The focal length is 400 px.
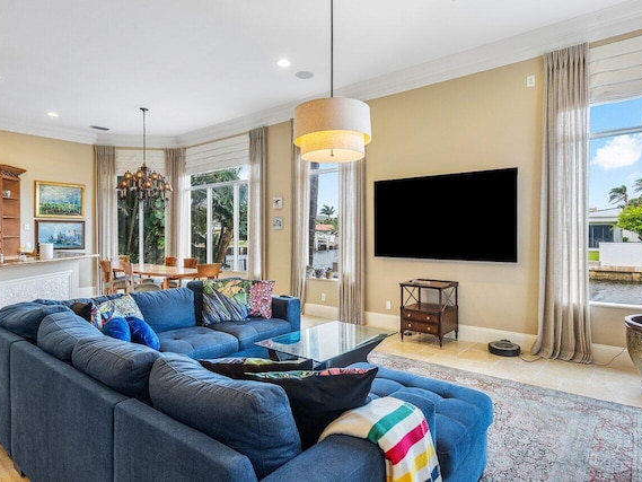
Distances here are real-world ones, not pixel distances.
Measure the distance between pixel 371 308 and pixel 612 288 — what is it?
2.84 metres

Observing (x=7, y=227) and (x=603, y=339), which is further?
(x=7, y=227)

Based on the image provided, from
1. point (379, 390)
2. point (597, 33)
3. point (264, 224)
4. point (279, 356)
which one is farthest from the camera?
point (264, 224)

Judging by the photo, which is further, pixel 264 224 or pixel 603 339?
pixel 264 224

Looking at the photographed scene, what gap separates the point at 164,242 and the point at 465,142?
6.95m

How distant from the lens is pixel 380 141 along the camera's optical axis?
5532 mm

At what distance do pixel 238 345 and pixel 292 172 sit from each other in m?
3.72

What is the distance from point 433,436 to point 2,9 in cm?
500

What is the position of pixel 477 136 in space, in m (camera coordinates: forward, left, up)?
(4.64, -1.84, 1.23)

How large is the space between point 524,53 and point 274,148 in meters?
4.03

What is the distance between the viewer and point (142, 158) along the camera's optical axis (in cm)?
883

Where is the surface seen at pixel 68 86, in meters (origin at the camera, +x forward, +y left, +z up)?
(5.78, 3.57, 2.19)

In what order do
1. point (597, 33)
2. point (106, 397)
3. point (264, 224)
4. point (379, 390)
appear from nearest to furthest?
point (106, 397) → point (379, 390) → point (597, 33) → point (264, 224)

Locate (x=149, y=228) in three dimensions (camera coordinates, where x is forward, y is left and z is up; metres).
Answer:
(9.19, 3.88, 0.28)

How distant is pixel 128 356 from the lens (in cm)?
162

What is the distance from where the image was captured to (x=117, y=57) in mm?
4805

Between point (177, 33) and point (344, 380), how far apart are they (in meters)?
4.19

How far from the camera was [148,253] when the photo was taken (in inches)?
363

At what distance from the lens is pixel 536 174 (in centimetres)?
426

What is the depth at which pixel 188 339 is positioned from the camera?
3.34m

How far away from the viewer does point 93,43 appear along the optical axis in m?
4.46

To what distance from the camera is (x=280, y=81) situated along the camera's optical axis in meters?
5.57

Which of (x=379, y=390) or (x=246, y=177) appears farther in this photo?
(x=246, y=177)
